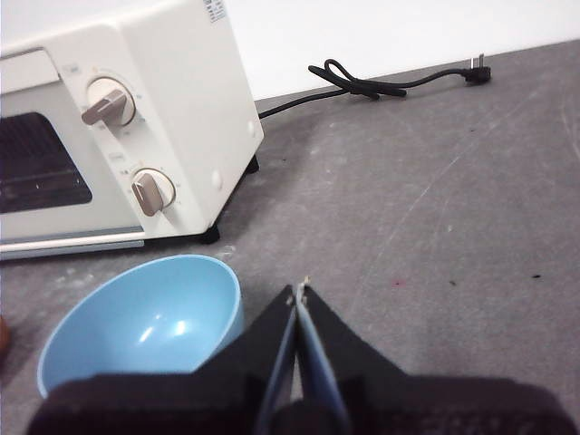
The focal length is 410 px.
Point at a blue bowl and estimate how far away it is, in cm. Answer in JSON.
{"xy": [146, 329], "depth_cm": 29.6}
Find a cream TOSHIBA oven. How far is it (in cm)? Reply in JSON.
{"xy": [127, 135], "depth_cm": 31.8}
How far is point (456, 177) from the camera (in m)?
0.396
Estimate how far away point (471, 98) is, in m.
0.548
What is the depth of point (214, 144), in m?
0.388
